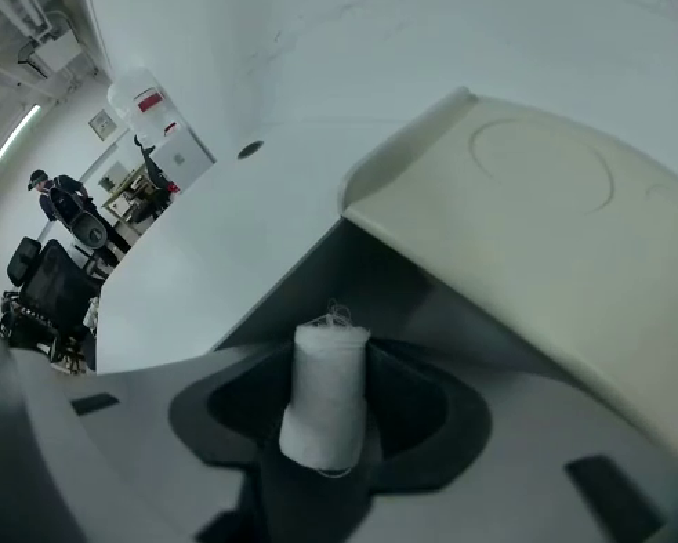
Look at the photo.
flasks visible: 0
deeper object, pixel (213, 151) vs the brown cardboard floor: can't see any brown cardboard floor
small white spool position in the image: (326, 397)
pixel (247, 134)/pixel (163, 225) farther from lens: pixel (247, 134)
